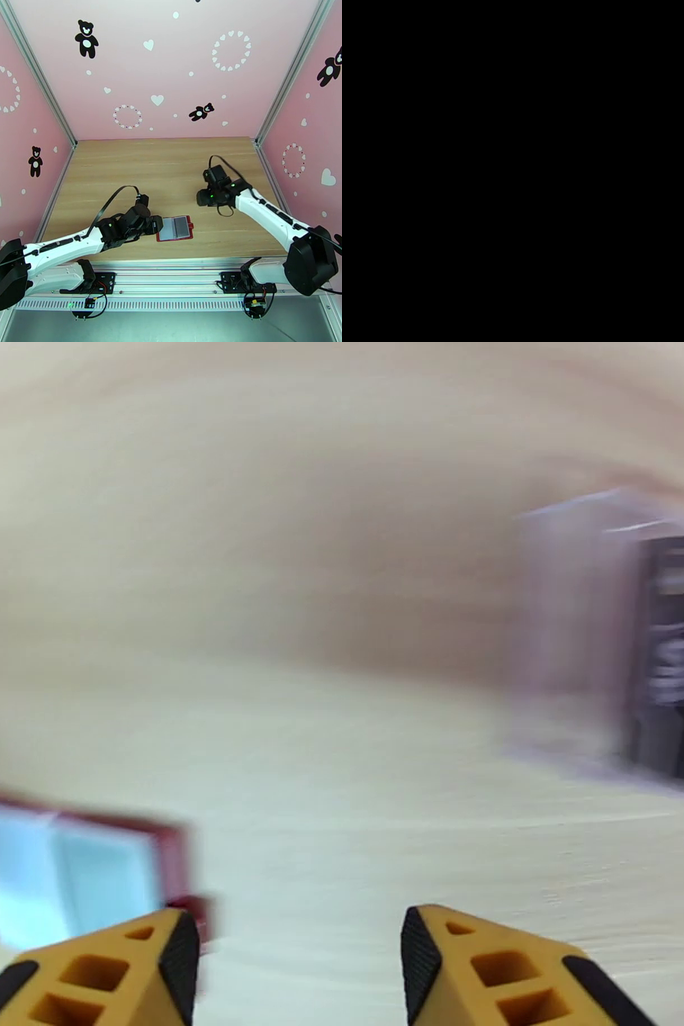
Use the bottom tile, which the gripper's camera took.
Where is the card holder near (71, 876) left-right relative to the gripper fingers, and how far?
left by 4.6 inches
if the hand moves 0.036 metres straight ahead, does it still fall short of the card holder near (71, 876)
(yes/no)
yes
